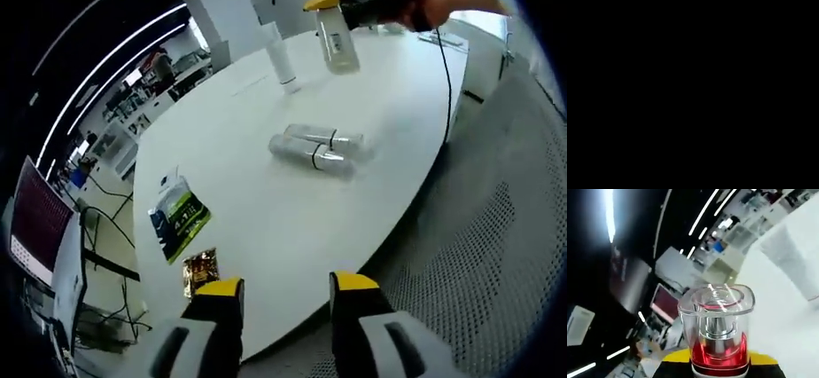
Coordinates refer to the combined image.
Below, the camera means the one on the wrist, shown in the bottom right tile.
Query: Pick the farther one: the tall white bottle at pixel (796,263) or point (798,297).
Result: The more distant is point (798,297).
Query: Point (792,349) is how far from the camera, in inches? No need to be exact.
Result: 7 in.
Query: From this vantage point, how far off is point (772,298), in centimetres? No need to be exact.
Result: Estimated at 34 cm.
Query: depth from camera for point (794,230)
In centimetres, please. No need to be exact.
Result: Roughly 44 cm.
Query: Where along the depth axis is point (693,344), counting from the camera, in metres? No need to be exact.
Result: 0.07 m or so.
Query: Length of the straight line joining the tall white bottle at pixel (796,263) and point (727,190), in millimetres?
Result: Best guess: 5077 mm.
